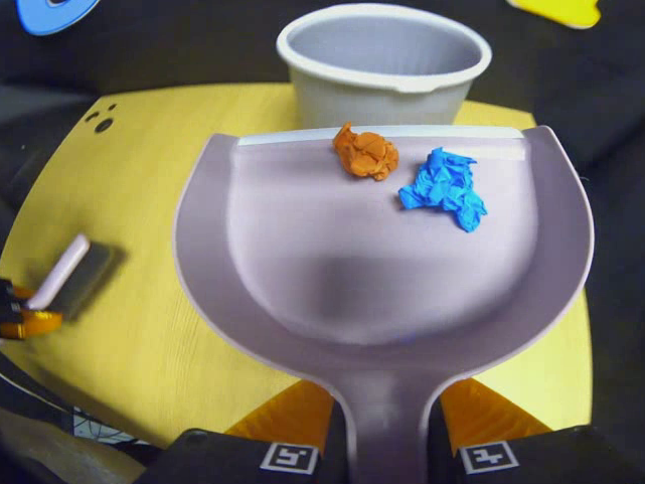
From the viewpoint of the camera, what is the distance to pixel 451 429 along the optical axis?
0.267 ft

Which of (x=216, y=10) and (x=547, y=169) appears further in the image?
(x=216, y=10)

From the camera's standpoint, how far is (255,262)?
0.187 meters

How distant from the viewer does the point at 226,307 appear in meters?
0.149

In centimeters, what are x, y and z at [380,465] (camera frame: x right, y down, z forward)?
(1.4, 8.3, 8.0)

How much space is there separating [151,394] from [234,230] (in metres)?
0.345

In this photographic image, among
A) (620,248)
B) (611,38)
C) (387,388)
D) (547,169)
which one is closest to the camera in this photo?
(387,388)

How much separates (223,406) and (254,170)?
325mm

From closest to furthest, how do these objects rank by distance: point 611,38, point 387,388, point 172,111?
point 387,388
point 611,38
point 172,111

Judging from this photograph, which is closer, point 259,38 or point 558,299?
point 558,299

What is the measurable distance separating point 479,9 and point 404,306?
0.457m

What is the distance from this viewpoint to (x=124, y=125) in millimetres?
622

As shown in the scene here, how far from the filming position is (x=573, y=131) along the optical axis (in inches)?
19.14

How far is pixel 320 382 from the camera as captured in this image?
114 millimetres

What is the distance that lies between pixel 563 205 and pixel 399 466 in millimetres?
162

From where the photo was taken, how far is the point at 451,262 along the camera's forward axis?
16.5cm

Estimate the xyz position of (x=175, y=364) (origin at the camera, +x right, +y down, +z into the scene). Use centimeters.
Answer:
(-20.3, 18.3, 37.1)

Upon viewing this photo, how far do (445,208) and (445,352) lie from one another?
89mm

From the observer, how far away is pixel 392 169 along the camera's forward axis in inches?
7.26

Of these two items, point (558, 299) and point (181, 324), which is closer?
point (558, 299)

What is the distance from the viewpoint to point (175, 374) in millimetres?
364

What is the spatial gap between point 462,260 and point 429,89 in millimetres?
164

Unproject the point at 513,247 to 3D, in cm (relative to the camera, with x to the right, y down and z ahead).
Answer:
(10.6, 0.4, 15.7)
